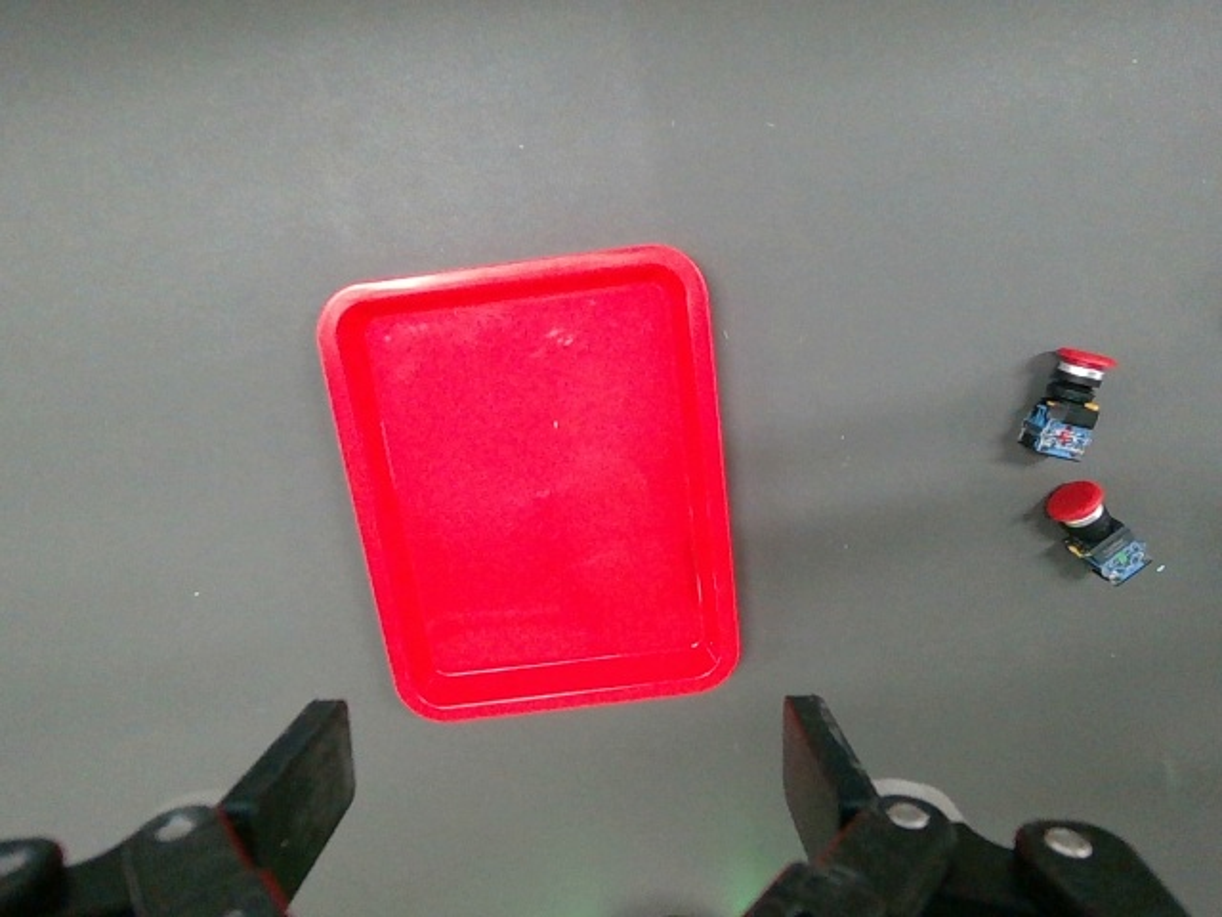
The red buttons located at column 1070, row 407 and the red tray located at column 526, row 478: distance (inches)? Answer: 15.5 inches
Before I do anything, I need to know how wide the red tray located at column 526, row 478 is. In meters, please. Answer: Best guess: 0.270 meters.
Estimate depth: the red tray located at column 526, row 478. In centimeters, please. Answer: 55.3 centimeters from the camera.
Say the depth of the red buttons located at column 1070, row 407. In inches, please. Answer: Approximately 20.4 inches.
